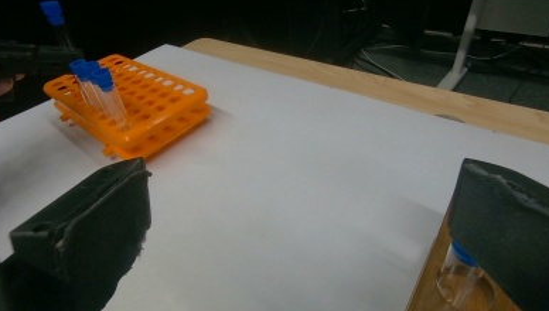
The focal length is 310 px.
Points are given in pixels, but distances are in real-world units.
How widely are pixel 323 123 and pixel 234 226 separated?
173 mm

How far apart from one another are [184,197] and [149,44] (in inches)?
45.26

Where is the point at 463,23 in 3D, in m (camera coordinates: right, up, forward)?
(1.128, 0.791, 1.844)

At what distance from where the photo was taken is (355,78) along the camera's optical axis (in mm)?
489

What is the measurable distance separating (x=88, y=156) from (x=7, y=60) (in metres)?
0.138

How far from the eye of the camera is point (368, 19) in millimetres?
1841

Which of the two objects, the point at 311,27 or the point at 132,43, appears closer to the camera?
the point at 132,43

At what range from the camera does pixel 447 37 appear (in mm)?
1928

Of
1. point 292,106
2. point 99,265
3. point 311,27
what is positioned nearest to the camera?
point 99,265

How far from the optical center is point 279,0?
1.491m

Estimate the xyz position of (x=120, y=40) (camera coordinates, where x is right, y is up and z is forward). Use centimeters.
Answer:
(-57.6, 43.3, 112.8)

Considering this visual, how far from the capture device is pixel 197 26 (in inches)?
58.20

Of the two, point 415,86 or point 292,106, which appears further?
point 415,86

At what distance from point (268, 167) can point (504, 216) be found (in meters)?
0.267

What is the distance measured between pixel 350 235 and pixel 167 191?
0.187 metres

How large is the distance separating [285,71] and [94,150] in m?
0.320

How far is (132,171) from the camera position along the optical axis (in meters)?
0.076

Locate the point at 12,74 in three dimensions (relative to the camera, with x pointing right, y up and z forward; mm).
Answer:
(-246, 76, 279)

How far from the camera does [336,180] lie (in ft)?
1.006

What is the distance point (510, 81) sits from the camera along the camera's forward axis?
4.898 feet

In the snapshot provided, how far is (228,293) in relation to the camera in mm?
233

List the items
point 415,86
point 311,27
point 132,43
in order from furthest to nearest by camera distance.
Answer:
point 311,27 → point 132,43 → point 415,86

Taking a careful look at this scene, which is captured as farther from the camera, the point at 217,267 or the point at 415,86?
the point at 415,86
